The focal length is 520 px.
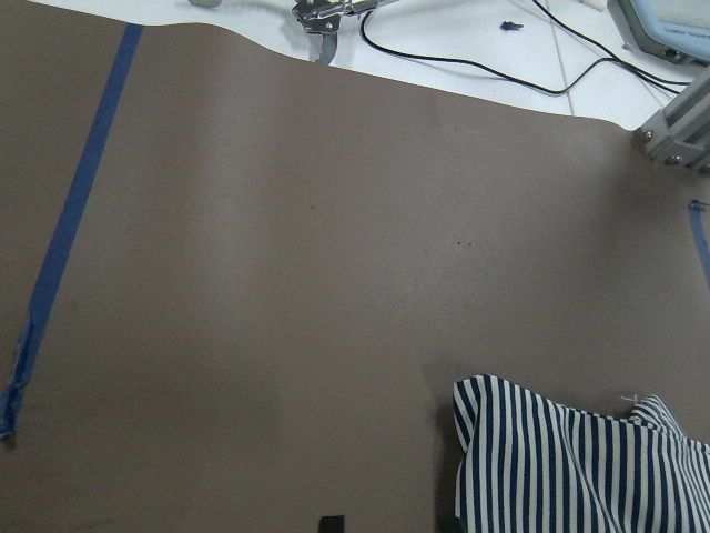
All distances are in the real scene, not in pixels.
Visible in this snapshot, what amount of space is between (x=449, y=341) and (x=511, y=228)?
0.09m

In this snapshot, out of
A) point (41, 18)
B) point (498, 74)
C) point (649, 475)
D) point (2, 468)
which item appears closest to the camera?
point (2, 468)

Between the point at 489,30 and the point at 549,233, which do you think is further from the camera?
the point at 489,30

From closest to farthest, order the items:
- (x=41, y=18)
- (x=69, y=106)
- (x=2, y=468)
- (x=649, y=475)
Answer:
(x=2, y=468) < (x=649, y=475) < (x=69, y=106) < (x=41, y=18)

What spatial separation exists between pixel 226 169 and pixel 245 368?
0.381 feet

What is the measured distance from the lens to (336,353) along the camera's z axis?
26.1cm

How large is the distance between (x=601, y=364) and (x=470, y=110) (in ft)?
0.63

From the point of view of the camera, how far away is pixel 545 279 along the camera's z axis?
31.6 cm

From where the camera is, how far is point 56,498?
20.5cm

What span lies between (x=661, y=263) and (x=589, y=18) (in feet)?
1.50

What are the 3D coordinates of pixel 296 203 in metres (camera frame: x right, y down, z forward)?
(-0.034, -0.038, 0.296)

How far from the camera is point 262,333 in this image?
0.26m

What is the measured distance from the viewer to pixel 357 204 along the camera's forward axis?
30.6 centimetres

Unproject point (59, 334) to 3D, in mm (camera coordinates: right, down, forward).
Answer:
(-134, 29, 233)

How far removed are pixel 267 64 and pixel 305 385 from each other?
0.21 m

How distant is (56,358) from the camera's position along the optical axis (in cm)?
22.8

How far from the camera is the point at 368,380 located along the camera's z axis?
0.26 m

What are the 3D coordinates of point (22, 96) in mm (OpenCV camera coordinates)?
(-184, -96, 283)

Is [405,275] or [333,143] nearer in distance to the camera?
[405,275]

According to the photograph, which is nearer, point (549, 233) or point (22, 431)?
point (22, 431)

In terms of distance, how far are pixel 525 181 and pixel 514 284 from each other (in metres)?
0.08

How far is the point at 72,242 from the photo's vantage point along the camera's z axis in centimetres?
25.3

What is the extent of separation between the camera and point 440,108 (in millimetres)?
360
